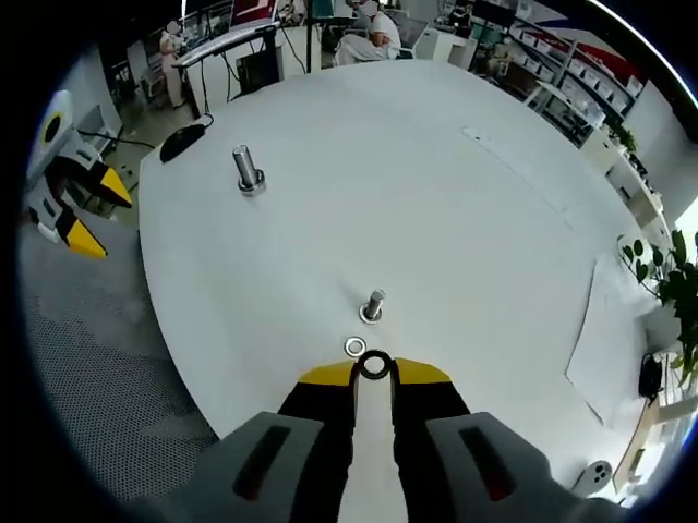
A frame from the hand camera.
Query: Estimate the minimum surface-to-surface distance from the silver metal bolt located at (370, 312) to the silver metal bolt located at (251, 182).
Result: 18.8 centimetres
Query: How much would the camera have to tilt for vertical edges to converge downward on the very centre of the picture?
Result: 26 deg
